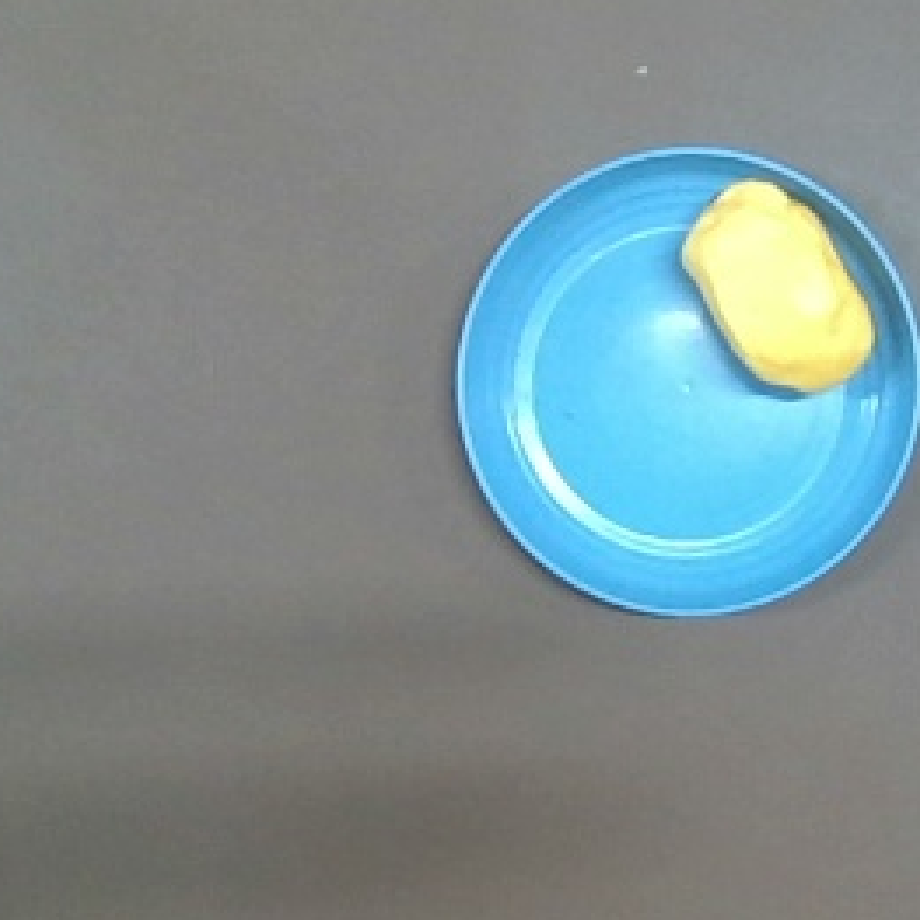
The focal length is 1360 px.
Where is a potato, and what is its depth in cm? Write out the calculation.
Position in the image: (774, 288)
Edge pixels: (721, 190), (834, 387)
Apparent size = sqrt((834 - 721)^2 + (387 - 190)^2) = 227 px
Actual size ≈ 9.3 cm
Depth = focal length * actual size / apparent size = 1360 * 9.3 / 227 = 55.7 cm
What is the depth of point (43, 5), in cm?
58.6
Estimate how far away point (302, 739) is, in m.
0.615
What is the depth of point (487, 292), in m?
0.572
